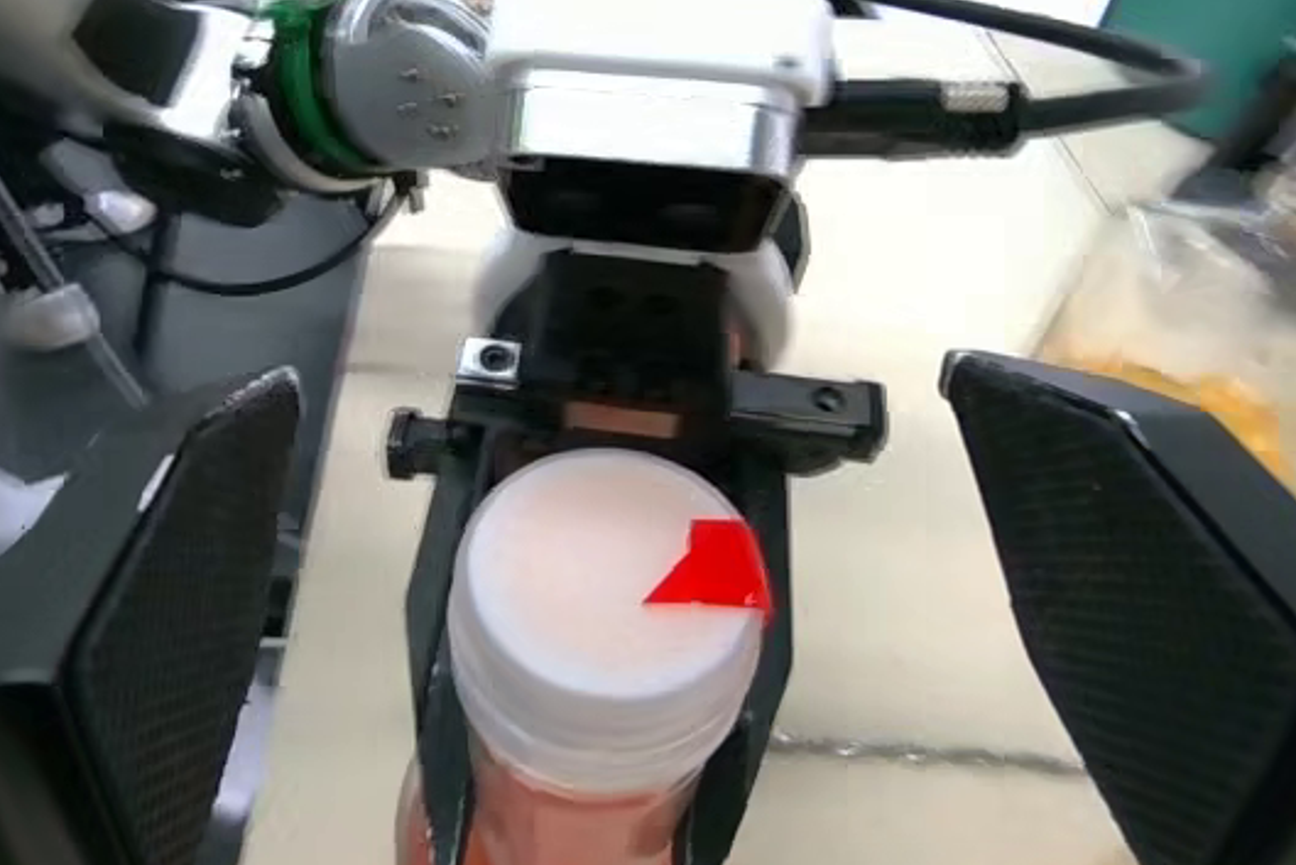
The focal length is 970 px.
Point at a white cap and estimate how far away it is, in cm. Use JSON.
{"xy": [601, 694], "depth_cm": 10.2}
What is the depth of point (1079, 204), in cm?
52.7
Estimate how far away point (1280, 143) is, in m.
0.490
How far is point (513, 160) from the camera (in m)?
0.132
